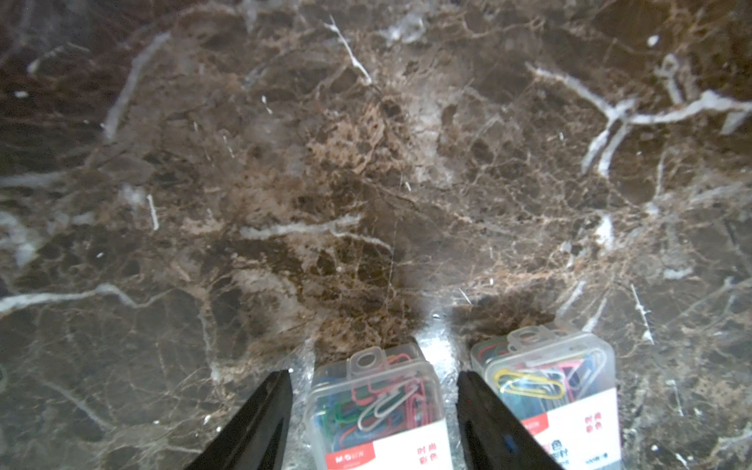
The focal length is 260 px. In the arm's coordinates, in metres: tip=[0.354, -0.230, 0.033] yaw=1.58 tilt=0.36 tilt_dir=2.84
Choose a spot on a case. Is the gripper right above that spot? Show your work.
Case: at (378, 410)
Spot straight below the gripper: (371, 375)
Offset right in the image ≈ 0.003 m
Offset up in the image ≈ -0.011 m
Image right, in the arm's axes = (cos(yaw), sin(yaw)) = (cos(1.58), sin(1.58)) = (-0.009, 1.000)
Image up, in the arm's axes = (-sin(yaw), cos(yaw)) = (-1.000, -0.009)
Move = offset right × image right + offset up × image up = 0.003 × (-0.009, 1.000) + (-0.011) × (-1.000, -0.009) = (0.011, 0.003) m
Target = tip + move = (0.354, -0.230) + (0.011, 0.003) = (0.365, -0.227) m
Length of the move = √(0.011² + 0.003²) = 0.011 m
Lined up (within 0.02 m)? 0.011 < 0.02, so yes
